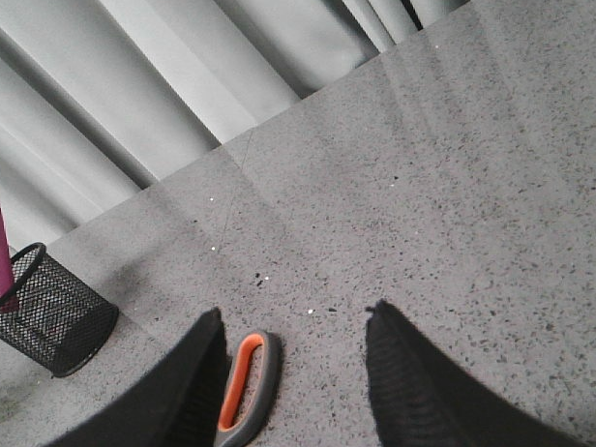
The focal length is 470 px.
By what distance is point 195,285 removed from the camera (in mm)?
424

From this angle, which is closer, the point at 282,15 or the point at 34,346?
the point at 34,346

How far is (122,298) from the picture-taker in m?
0.49

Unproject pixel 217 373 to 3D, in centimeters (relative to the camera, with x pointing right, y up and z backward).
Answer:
(-1.6, -3.0, -9.7)

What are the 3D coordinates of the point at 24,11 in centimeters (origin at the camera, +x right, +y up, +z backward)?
(-31.9, 24.8, -55.2)

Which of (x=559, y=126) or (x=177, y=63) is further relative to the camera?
(x=177, y=63)

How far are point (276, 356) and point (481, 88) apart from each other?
0.26 meters

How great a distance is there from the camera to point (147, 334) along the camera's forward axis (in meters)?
0.41

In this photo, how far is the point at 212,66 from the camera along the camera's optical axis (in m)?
0.57

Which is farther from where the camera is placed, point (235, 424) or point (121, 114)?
point (121, 114)

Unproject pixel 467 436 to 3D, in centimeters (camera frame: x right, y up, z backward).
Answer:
(2.2, -2.8, -6.3)

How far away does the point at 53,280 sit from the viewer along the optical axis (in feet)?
1.38

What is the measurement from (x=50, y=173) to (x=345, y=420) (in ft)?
2.06

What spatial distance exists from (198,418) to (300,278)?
263 mm

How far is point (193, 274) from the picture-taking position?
44.2 cm

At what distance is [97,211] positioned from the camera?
0.74 m

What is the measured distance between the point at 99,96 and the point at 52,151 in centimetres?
11.7

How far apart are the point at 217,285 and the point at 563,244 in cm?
26.3

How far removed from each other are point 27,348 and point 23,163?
391 millimetres

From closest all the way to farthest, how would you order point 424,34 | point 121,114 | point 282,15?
1. point 424,34
2. point 282,15
3. point 121,114

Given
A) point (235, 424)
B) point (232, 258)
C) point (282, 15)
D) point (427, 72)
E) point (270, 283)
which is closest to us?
point (235, 424)

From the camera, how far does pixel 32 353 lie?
1.393 ft

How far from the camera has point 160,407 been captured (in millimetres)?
73
